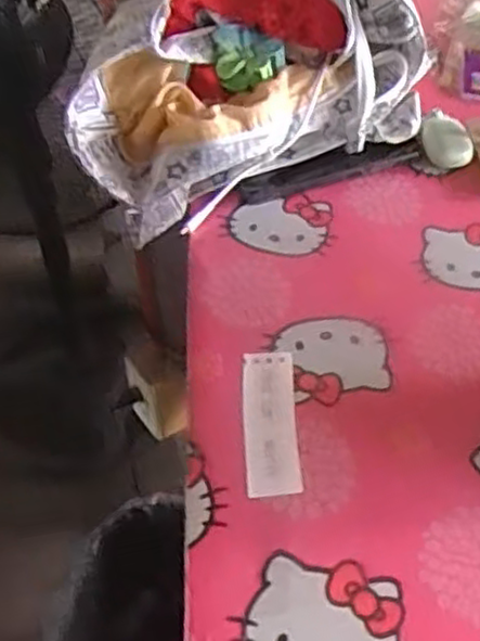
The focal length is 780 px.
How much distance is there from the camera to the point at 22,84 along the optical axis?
1060 millimetres

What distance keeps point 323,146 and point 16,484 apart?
41.74 inches

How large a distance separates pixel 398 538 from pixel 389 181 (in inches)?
12.79

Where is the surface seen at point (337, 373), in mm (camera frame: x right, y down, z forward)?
(65, 35, 516)

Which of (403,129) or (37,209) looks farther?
(37,209)

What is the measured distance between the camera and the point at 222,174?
2.047 feet

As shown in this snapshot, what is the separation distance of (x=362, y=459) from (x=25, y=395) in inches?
47.29

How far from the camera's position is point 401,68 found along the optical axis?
2.114 ft

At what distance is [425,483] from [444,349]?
4.11 inches

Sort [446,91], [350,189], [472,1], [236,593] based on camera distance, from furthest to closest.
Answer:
[472,1], [446,91], [350,189], [236,593]

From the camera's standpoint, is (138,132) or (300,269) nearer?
(300,269)

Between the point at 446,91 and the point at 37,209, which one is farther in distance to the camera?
the point at 37,209

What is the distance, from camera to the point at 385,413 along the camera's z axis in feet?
1.623

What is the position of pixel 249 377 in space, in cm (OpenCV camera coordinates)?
(0.7, 3.8, 51.6)

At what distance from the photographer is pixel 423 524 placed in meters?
0.440

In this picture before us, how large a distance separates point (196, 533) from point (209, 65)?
382mm

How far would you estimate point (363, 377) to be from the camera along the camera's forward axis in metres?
0.512

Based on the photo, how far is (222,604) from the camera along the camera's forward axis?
1.360ft

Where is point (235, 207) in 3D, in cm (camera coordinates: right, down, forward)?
(-0.3, -9.2, 63.3)

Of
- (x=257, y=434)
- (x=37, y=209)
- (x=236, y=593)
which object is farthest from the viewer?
(x=37, y=209)

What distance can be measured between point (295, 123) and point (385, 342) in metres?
0.213

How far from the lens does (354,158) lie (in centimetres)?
65.4

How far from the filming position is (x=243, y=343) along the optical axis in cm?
53.7
